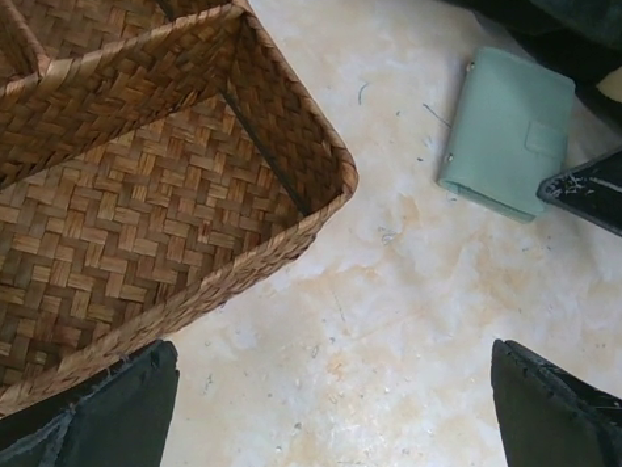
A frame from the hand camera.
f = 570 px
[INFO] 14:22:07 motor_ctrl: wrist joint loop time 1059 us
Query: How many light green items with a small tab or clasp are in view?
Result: There is one.
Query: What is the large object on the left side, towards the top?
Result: A brown woven basket
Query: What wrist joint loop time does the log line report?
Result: 1059 us
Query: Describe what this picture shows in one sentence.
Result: A brown woven basket with compartments sits on a pale mottled surface near a small light green wallet-like item, with dark gripper fingers at the edges.
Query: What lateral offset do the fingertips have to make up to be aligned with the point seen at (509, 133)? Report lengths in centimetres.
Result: right by 12.1
